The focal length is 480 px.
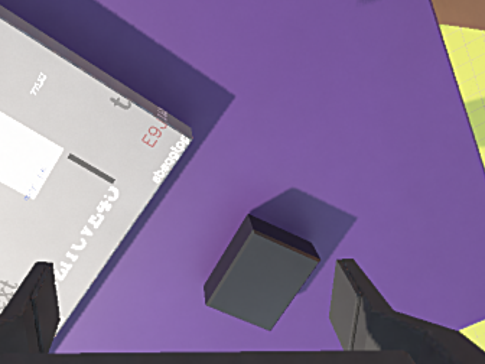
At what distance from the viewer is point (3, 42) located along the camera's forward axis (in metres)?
0.20

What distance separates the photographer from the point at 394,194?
10.73 inches

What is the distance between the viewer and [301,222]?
271 mm

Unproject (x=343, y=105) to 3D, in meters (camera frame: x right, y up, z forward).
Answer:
(0.050, 0.038, 0.249)

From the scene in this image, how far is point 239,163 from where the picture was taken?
0.830 feet

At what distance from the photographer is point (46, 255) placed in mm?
235

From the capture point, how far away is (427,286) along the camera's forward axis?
11.79 inches

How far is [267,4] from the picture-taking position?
226 millimetres

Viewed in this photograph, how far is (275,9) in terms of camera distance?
0.744 ft
